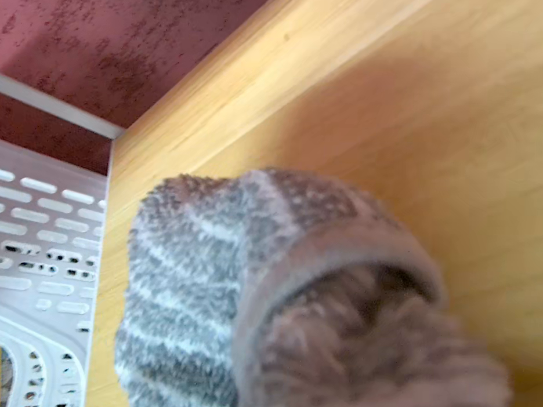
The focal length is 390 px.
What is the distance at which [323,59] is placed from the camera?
0.138 metres

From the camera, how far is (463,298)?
0.298 feet

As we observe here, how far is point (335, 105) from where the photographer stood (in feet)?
0.425

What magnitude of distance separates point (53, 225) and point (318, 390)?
0.331 m

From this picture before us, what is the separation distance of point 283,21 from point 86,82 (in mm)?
337

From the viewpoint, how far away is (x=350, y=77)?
12.8 centimetres

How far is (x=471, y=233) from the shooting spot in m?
0.092

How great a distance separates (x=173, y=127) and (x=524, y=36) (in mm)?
157

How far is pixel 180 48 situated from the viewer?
15.55 inches

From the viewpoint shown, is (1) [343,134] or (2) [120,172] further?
(2) [120,172]

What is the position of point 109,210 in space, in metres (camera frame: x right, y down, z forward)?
(-0.092, 0.003, 0.226)

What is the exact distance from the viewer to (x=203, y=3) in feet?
1.150

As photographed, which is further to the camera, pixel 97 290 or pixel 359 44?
pixel 97 290

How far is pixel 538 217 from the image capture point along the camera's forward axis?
84 millimetres

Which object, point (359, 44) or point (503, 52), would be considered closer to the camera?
point (503, 52)

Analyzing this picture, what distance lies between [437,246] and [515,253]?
1.7 centimetres

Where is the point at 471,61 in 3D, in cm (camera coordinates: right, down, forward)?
(5.4, -3.6, 10.0)
